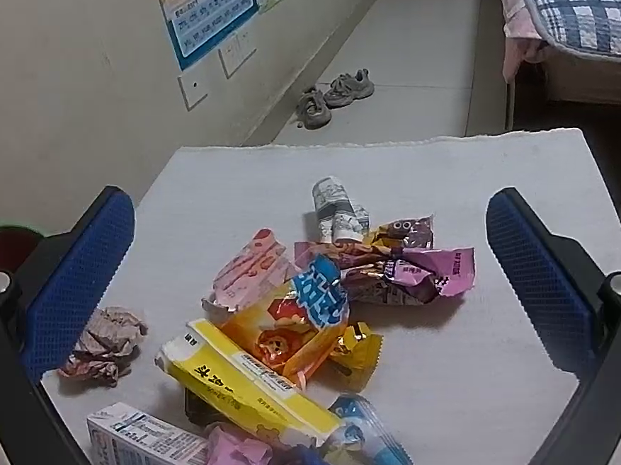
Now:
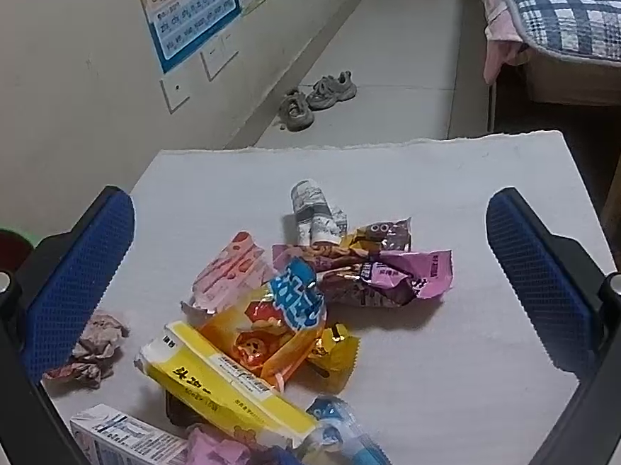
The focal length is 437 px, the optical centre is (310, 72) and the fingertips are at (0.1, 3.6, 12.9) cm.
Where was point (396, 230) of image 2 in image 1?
[418, 227]
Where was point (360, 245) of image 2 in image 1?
[383, 243]
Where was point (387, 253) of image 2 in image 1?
[410, 251]
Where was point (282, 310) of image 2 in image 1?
[306, 307]
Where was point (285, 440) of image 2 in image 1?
[309, 439]
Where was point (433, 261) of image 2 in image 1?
[455, 259]
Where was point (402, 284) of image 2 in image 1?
[425, 281]
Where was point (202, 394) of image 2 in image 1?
[224, 392]
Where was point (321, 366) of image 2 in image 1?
[343, 365]
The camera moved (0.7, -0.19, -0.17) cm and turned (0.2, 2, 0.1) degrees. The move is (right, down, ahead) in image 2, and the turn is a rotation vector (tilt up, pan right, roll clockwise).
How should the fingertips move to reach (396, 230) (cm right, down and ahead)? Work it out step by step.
Match in image 1: (418, 227)
Lens distortion: too large to triangulate
Estimated depth ≈ 36.2 cm
Right of the camera ≈ 7.6 cm
Down from the camera ≈ 13.9 cm
From the fingertips = (right, down, depth) - fingertips = (7.6, 13.9, 36.2) - (0.1, 3.6, 12.9) = (7.5, 10.3, 23.3) cm
Between the fingers? no
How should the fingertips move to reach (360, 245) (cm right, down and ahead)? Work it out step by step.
Match in image 1: (383, 243)
Lens distortion: small
Corrected for the turn = (383, 243) rotated by (-0.2, -2, -0.1) degrees = (368, 244)
Parallax in x = 368 - 360 = 8 px, too small to triangulate
Estimated depth ≈ 35.1 cm
Right of the camera ≈ 4.3 cm
Down from the camera ≈ 14.8 cm
From the fingertips = (right, down, depth) - fingertips = (4.3, 14.8, 35.1) - (0.1, 3.6, 12.9) = (4.2, 11.2, 22.2) cm
Between the fingers? no
